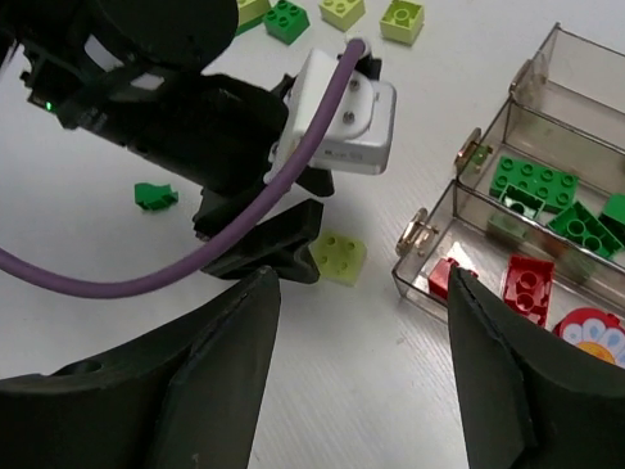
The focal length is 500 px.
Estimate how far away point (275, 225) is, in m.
0.279
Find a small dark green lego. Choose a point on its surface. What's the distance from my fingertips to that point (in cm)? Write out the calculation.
Where the fingertips would meet: pixel (362, 279), depth ≈ 14.9 cm
Small dark green lego: pixel (285, 22), depth ≈ 47.9 cm
Ahead = object depth − fingertip depth = 47.9 − 14.9 = 33.0 cm
Right of the fingertips ≈ -8.8 cm
Down from the fingertips ≈ -20.8 cm
Straight-line distance = √(ahead² + right² + down²) = √(33.0² + (-8.8)² + (-20.8)²) = 40.0 cm
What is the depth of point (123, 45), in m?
0.191
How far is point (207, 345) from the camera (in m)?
0.090
